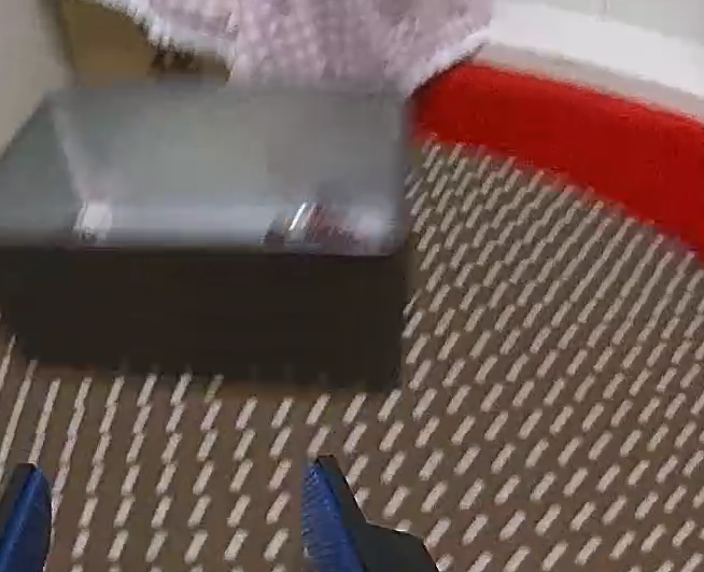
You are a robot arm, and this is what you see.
(1) How far off is point (128, 111) from whoever took this picture? A rough figure will do. Reply in plain English.
Solution: The distance between the lens and point (128, 111) is 25cm.
(2) What's the camera depth reading for point (184, 366)? A rough figure will do. Reply in plain English.
Solution: Judging by eye, point (184, 366) is 22cm from the camera.
(3) What's the camera depth reading for point (567, 123)? A rough figure will do. Reply in plain English.
Solution: Looking through the camera, point (567, 123) is about 118cm away.
(4) Depth to point (534, 21), please. A rough figure will do. Reply in plain English.
Solution: The distance between the camera and point (534, 21) comes out to 128cm.
(5) Judging by depth only, is point (198, 546) nearer to the viewer than point (275, 354)?
Solution: Yes
(6) Check whether the distance from the camera to point (480, 540) exceeds 30cm.
Solution: No
(7) Length of the straight line joining point (275, 354) and point (128, 111)? A rough figure will do. Reply in plain English.
Solution: The straight-line distance between point (275, 354) and point (128, 111) is 12cm.
